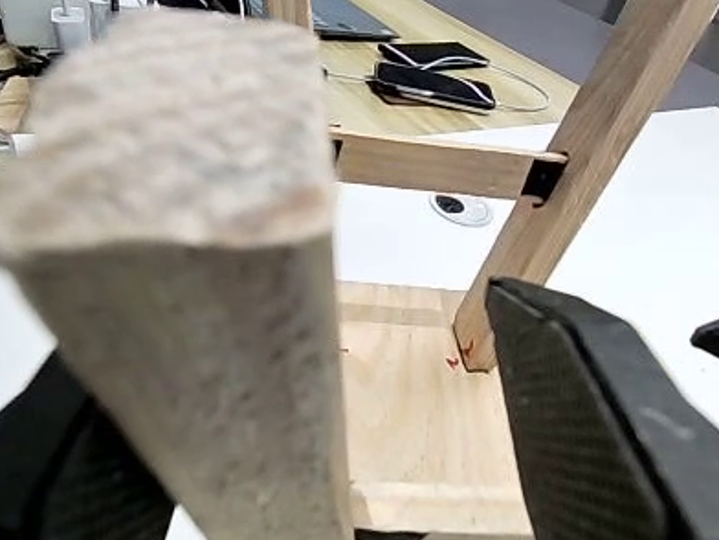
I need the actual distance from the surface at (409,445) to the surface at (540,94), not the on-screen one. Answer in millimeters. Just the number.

684

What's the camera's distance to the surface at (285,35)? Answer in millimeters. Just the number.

52

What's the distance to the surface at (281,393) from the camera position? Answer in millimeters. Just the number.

53

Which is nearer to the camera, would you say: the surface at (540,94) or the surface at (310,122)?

surface at (310,122)

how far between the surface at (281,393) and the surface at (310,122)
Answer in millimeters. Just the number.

26

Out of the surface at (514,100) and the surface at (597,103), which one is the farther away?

surface at (514,100)

